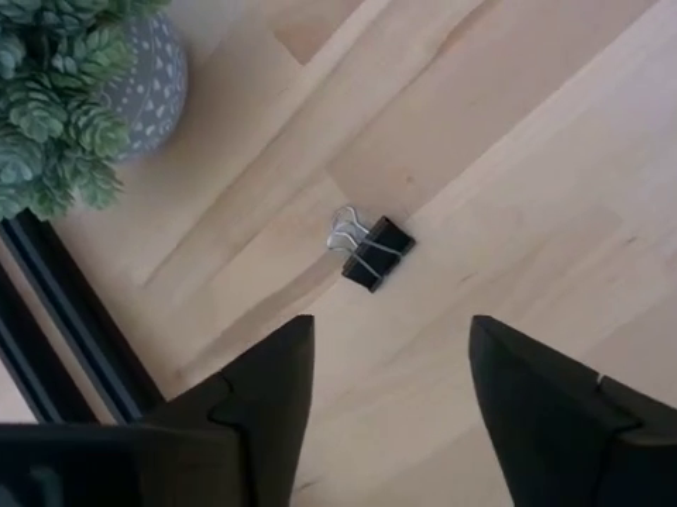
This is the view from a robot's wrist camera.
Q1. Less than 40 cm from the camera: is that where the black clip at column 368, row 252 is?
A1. yes

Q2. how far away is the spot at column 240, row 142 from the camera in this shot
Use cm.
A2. Depth: 24.3 cm.

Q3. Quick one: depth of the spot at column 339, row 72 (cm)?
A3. Its depth is about 22.5 cm.

